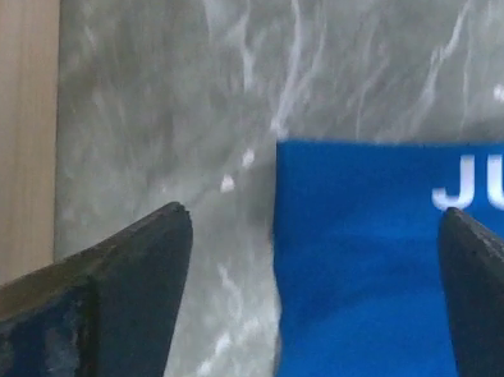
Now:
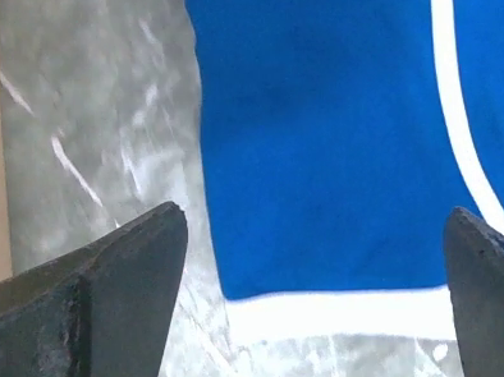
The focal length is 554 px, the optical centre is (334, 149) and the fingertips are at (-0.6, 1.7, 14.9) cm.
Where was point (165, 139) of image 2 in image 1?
out of view
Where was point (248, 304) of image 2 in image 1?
out of view
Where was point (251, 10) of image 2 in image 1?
[350, 272]
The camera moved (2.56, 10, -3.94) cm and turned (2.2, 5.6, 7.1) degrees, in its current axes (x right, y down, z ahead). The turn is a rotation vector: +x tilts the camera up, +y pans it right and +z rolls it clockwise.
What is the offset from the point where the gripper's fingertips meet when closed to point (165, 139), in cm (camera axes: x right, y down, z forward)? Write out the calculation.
Same point in image 1: out of view, so can't triangulate
Estimated depth: about 22.3 cm
Right of the camera = (x - centre x) * depth / focal length = (165 - 334) * 22.3 / 554 = -6.8 cm
Down from the camera = (y - centre y) * depth / focal length = (139 - 149) * 22.3 / 554 = -0.4 cm
From the fingertips = (right, down, depth) - fingertips = (-6.8, -0.4, 22.3) - (-0.6, 1.7, 14.9) = (-6.2, -2.1, 7.4) cm
Would the fingertips close on that exact spot? no
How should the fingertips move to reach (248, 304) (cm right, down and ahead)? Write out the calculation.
Same point in image 1: out of view, so can't triangulate
Estimated depth: about 23.9 cm
Right of the camera = (x - centre x) * depth / focal length = (248 - 334) * 23.9 / 554 = -3.7 cm
Down from the camera = (y - centre y) * depth / focal length = (304 - 149) * 23.9 / 554 = 6.7 cm
From the fingertips = (right, down, depth) - fingertips = (-3.7, 6.7, 23.9) - (-0.6, 1.7, 14.9) = (-3.1, 5.0, 9.0) cm
Would the fingertips close on that exact spot? no
